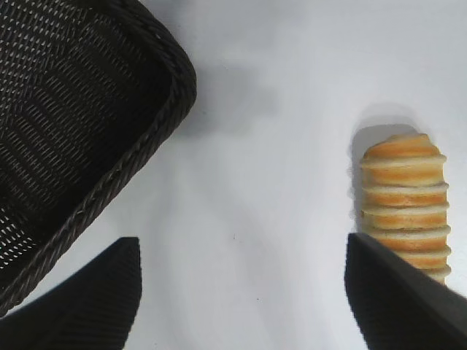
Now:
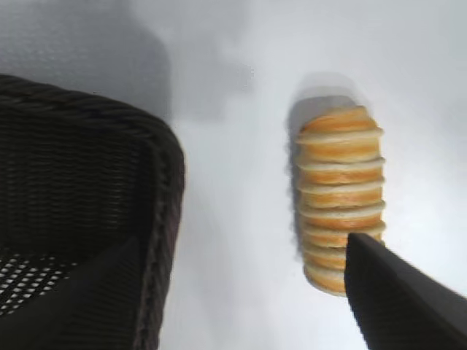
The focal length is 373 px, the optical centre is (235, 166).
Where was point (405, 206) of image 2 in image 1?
out of view
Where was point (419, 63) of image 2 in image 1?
out of view
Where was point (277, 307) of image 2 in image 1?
hidden
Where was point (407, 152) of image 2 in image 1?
out of view
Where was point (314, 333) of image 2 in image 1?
out of view
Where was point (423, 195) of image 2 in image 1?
out of view
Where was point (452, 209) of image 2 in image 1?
out of view
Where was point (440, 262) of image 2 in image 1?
out of view
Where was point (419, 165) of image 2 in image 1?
out of view
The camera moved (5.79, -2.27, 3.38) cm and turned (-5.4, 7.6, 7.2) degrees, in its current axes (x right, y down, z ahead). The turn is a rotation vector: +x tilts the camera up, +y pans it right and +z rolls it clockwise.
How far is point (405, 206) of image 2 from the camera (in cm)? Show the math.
In image 1: out of view, so can't triangulate
Depth by eye: about 29.6 cm
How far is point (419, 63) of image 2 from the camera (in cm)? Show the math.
In image 1: out of view, so can't triangulate
Depth by eye: about 27.9 cm
